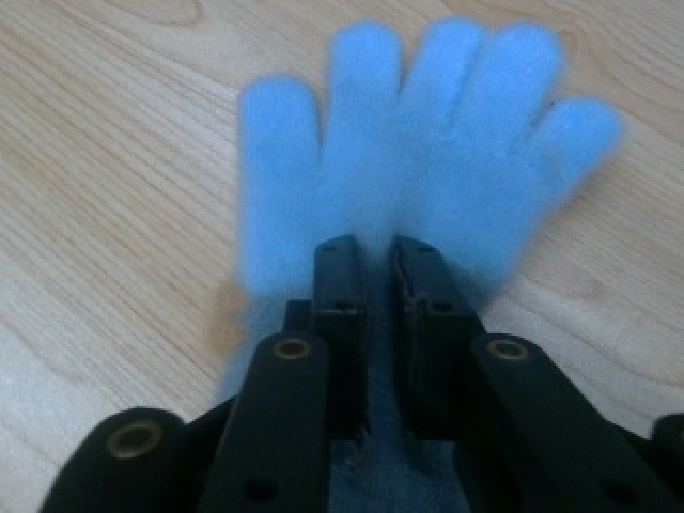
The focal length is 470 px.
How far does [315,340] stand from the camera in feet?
0.238

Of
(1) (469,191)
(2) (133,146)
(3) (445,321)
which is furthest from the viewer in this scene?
(2) (133,146)

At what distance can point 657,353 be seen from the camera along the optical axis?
0.114m

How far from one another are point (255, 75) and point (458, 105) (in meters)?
0.058

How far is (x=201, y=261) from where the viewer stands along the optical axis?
11.4cm

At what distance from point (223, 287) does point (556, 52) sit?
99 millimetres

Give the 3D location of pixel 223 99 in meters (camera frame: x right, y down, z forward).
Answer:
(-0.033, -0.044, 0.127)

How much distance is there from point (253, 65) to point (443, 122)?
5.9cm

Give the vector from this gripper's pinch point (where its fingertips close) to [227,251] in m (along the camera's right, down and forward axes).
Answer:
(-0.033, -0.008, 0.001)

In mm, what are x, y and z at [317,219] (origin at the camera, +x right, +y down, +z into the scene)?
(-5, -8, 97)

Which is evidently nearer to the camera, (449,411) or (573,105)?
(449,411)

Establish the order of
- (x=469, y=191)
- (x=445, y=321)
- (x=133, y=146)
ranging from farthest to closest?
(x=133, y=146)
(x=469, y=191)
(x=445, y=321)

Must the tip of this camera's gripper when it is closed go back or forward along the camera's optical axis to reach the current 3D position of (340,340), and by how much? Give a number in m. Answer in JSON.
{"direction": "back", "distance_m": 0.038}

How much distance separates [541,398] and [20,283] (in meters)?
0.116

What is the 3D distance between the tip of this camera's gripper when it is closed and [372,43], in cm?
5.8

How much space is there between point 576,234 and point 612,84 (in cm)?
4.9

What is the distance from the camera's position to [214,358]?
10.8 centimetres

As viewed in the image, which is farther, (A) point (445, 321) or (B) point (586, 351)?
(B) point (586, 351)

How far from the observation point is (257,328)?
0.334 ft

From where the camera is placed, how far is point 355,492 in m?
0.082

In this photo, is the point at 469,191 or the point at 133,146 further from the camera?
the point at 133,146

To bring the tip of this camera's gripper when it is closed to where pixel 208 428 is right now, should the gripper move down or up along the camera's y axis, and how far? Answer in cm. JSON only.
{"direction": "down", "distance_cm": 1.8}

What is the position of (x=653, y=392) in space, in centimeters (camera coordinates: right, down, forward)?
(7.3, 3.2, 11.1)

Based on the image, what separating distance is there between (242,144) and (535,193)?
7.1cm

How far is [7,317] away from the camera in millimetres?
107

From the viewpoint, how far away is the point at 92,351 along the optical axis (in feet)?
0.349

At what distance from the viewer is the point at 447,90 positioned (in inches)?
4.29
